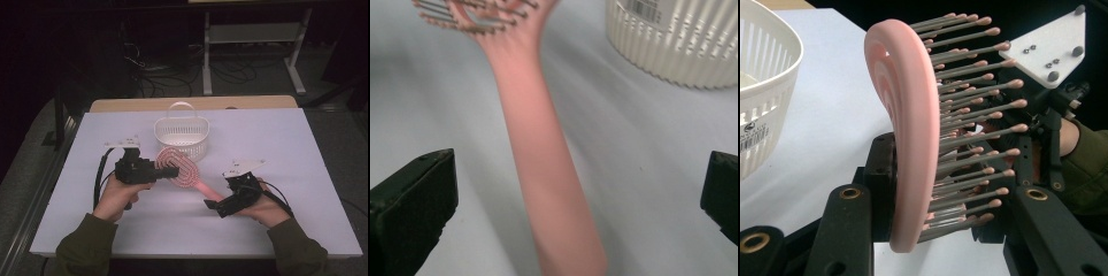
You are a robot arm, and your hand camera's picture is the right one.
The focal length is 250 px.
[request] closest to cam between the spot at pixel (743, 90) and the spot at pixel (1010, 115)? Use a full sentence.
[reply] In the depth comparison of the spot at pixel (743, 90) and the spot at pixel (1010, 115), the closer one is the spot at pixel (743, 90).
[request] please estimate depth for the spot at pixel (846, 146)
(Unit: cm) Use a full sentence.
[reply] The estimated depth of the spot at pixel (846, 146) from the camera is 27.8cm.
[request] The spot at pixel (1100, 176) closer than 60cm to the lens? Return a boolean.
[reply] True
[request] What depth does the camera see the spot at pixel (840, 101) at, in cm? Use a full sentence.
[reply] The range from the camera to the spot at pixel (840, 101) is 32.9cm.
[request] Give me the direct distance from the spot at pixel (771, 55) to the spot at pixel (846, 146). (Unit: cm) Use a full sentence.
[reply] As the crow flies, the spot at pixel (771, 55) to the spot at pixel (846, 146) is 11.6cm.
